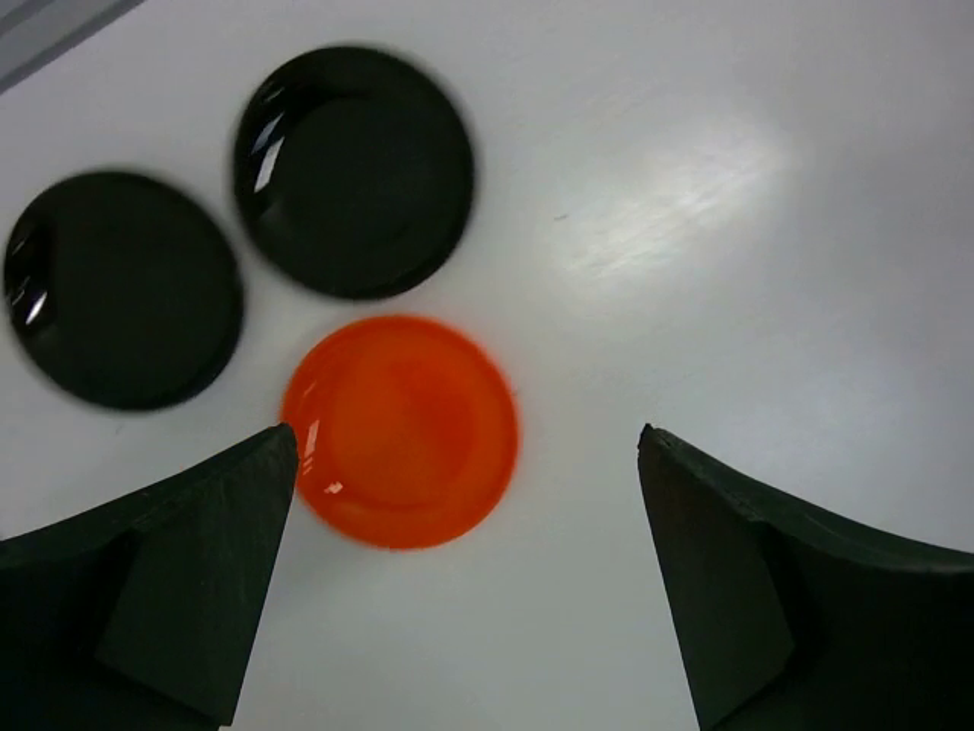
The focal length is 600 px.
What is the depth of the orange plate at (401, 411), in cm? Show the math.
Real span ≈ 15.0 cm
Opposite edges: (376, 318), (429, 545)
Apparent span = √((429 - 376)² + (545 - 318)²) = 233 px
Depth = focal length · real span / apparent span = 600 · 15.0 / 233 = 38.6 cm
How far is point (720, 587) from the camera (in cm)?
9.7
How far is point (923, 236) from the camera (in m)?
0.38
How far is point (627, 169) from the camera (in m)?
0.37
